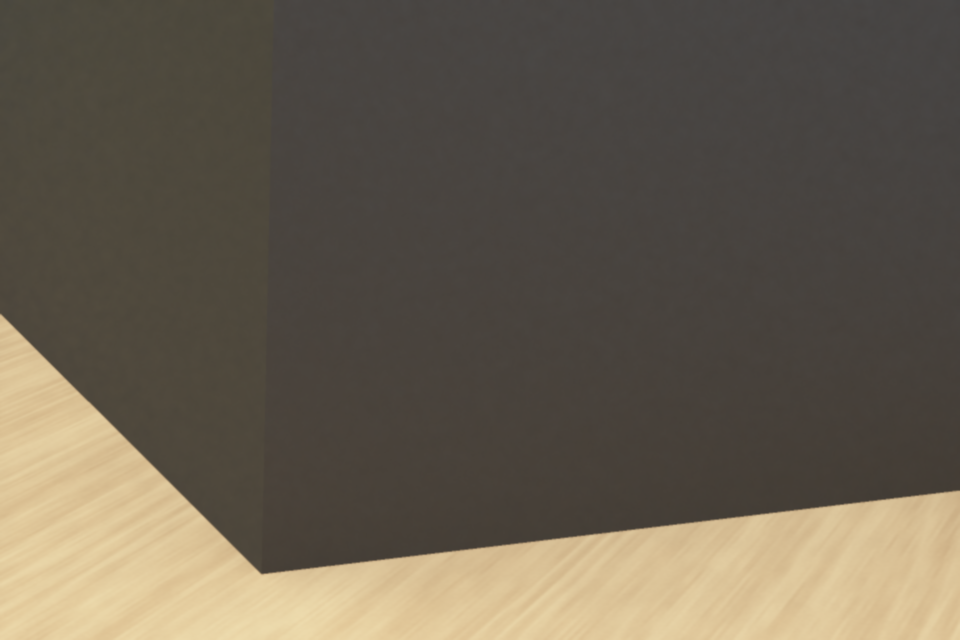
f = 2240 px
Can you tell how far the point at column 107, row 447 is from the camera? Roughly is fine. 0.42 metres
Which sits in front relative to the camera, the point at column 514, row 40 or the point at column 135, row 429? The point at column 514, row 40
What's the z-distance of the point at column 253, row 203 from the camera? Roughly is fine. 0.35 metres
Where along the depth axis is the point at column 825, row 273, counting from the camera? Roughly is fine. 0.39 metres
How far off is the point at column 811, row 361 from whoever took this picture? Roughly is fine. 0.39 metres
